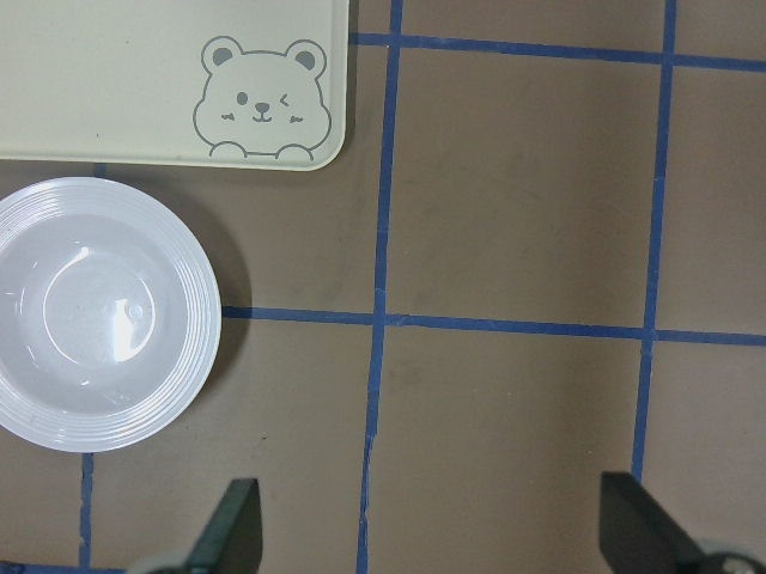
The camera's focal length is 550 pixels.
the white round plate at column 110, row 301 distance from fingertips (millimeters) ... 403
